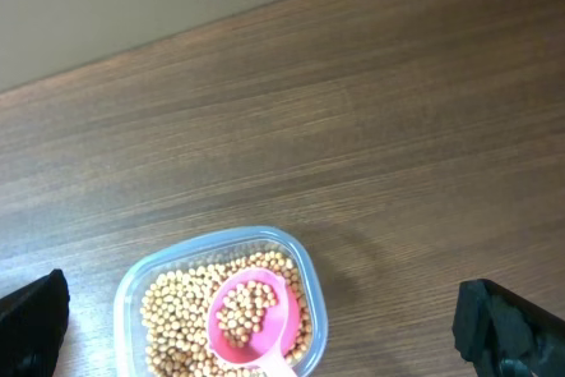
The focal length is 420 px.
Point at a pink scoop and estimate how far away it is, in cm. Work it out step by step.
Position in the image: (237, 358)
Edges: (209, 318), (298, 324)
Size in pixels = √((298 − 209)² + (324 − 318)²) = 89 px
Physical size ≈ 7.3 cm
Depth = focal length × physical size ÷ size in pixels = 420 × 7.3 ÷ 89 = 34.4 cm
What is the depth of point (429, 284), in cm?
35.5
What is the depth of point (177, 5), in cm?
49.4
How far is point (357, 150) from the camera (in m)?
0.418
